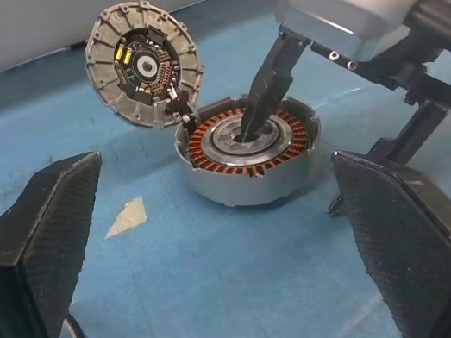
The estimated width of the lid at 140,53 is 8.7 cm.
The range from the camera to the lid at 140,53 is 24.4 cm.
